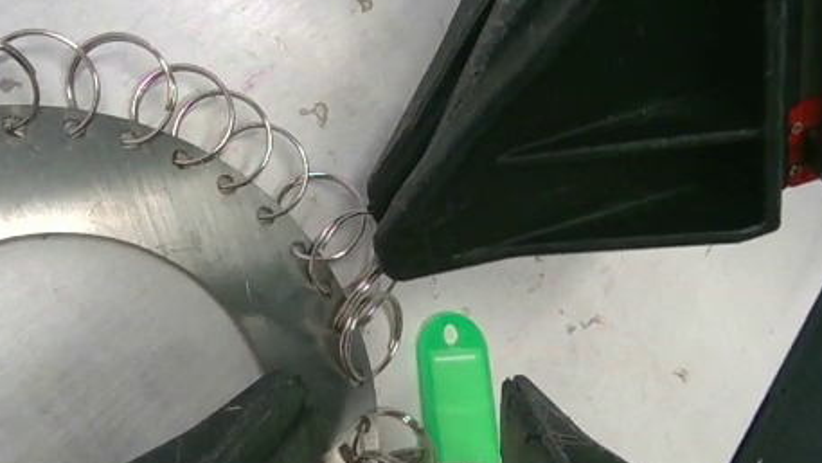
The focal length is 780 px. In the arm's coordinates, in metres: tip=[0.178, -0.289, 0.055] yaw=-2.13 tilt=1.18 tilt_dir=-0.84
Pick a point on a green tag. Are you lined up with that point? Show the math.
Green tag: pixel (450, 343)
Where the gripper would land if it went straight down: (301, 400)
Gap right in the picture ≈ 0.042 m
Gap up in the picture ≈ 0.017 m
Picture right, in the arm's axes = (cos(yaw), sin(yaw)) = (cos(-2.13), sin(-2.13)) = (-0.531, -0.848)
Picture up, in the arm's axes = (-sin(yaw), cos(yaw)) = (0.848, -0.531)
Move = gap right × picture right + gap up × picture up = 0.042 × (-0.531, -0.848) + 0.017 × (0.848, -0.531) = (-0.008, -0.045) m
Goal = tip + move = (0.178, -0.289) + (-0.008, -0.045) = (0.170, -0.334) m
Distance to move = √((-0.008)² + (-0.045)²) = 0.046 m
Lined up (within 0.02 m)? 0.046 ≥ 0.02, so no
